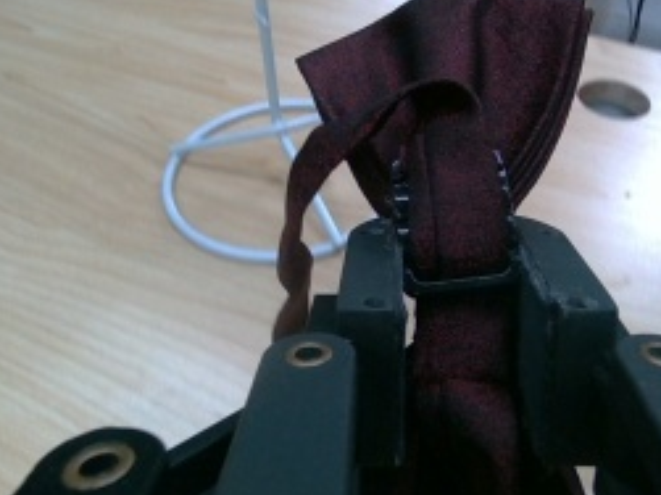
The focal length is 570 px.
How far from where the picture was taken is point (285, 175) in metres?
0.326

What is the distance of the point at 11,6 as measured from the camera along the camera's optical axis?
1.655 ft

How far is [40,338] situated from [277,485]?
0.244 m

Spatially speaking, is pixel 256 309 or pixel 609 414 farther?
pixel 256 309

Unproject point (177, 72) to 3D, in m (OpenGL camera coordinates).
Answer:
(-0.105, 0.123, -0.415)

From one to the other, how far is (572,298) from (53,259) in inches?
11.03

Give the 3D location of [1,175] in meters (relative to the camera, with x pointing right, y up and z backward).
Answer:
(-0.185, 0.041, -0.350)

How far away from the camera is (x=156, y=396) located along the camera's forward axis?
242 mm

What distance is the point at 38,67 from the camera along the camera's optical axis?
434 millimetres

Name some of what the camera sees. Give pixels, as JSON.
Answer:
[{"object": "dark red bow tie", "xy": [470, 119]}]

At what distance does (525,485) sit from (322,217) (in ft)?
0.720

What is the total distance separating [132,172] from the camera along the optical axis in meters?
0.342

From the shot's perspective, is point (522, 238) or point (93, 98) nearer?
point (522, 238)

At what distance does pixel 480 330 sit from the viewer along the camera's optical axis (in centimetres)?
9.0

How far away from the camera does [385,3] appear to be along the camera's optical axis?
1.528 ft

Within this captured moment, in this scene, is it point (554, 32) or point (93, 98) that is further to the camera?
point (93, 98)

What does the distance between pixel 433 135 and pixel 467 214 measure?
17 mm

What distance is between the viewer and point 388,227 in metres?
0.100
